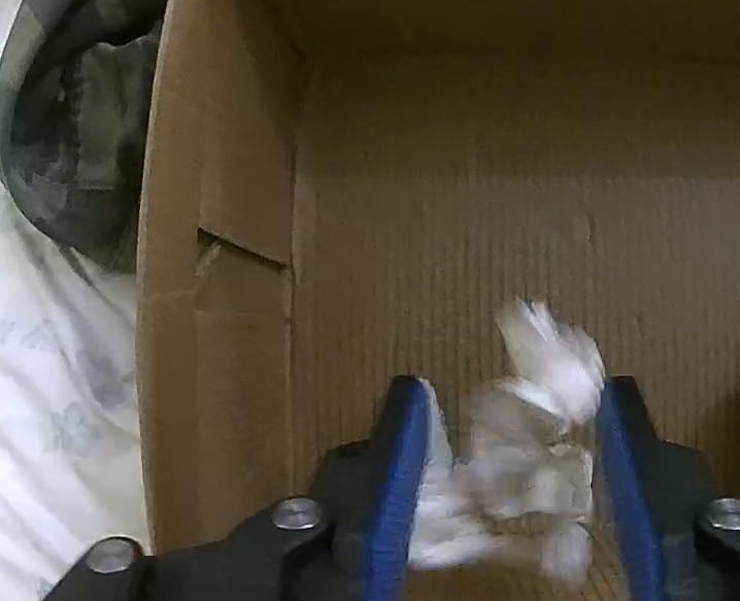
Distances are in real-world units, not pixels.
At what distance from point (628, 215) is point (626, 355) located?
50mm

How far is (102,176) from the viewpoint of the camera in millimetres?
221

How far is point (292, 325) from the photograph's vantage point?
22.5 centimetres

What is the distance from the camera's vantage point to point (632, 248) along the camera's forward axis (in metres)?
0.209

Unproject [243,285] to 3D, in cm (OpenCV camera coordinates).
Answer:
(-3.7, -0.4, 18.2)

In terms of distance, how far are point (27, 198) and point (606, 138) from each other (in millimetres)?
222

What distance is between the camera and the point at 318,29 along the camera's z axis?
0.206 m

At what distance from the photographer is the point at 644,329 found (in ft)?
0.678

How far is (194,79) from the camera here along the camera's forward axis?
0.463 feet

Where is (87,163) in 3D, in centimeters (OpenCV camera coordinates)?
(-11.2, -4.9, 22.6)

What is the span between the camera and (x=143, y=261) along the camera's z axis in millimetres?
125

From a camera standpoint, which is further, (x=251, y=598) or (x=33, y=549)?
(x=33, y=549)

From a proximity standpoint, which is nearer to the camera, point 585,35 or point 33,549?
point 585,35

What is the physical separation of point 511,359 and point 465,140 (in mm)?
79

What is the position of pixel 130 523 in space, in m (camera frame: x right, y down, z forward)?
(-0.093, 0.084, 0.218)

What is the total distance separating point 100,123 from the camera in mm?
224

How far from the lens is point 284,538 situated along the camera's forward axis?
0.082m

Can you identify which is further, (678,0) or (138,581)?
(678,0)

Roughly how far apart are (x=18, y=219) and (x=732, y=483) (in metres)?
0.318

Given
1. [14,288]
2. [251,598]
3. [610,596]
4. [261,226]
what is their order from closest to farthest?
1. [251,598]
2. [610,596]
3. [261,226]
4. [14,288]

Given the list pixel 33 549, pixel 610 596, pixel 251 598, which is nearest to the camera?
pixel 251 598

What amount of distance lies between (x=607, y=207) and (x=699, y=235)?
0.036 m

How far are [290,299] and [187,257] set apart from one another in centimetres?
8.3
